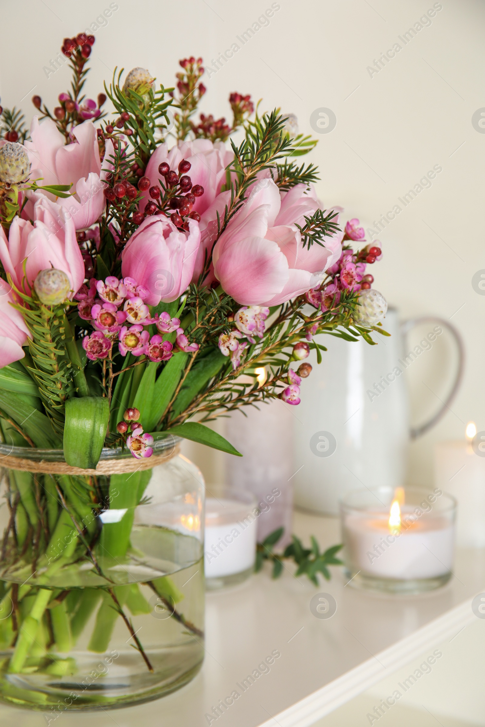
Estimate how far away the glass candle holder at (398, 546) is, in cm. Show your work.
Edges: (342, 535), (454, 535)
Actual span ~ 8.3 cm
Span in the image = 454 - 342 = 112 px
Focal length ~ 1530 px
Distance from the camera = focal length * actual span / span in the image = 1530 * 8.3 / 112 = 113.4 cm
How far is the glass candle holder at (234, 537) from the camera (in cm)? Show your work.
Edges: (224, 486), (221, 587)
Actual span ~ 7.5 cm
Span in the image = sqrt((224 - 221)**2 + (587 - 486)**2) = 101 px
Distance from the camera = focal length * actual span / span in the image = 1530 * 7.5 / 101 = 113.6 cm
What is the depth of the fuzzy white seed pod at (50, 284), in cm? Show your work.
Edges: (52, 268), (52, 305)
Actual span ~ 2.0 cm
Span in the image = 305 - 268 = 37 px
Distance from the camera = focal length * actual span / span in the image = 1530 * 2.0 / 37 = 82.7 cm
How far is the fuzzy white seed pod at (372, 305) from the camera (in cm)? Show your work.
Edges: (370, 288), (370, 326)
Actual span ~ 2.2 cm
Span in the image = 326 - 288 = 38 px
Distance from the camera = focal length * actual span / span in the image = 1530 * 2.2 / 38 = 88.6 cm
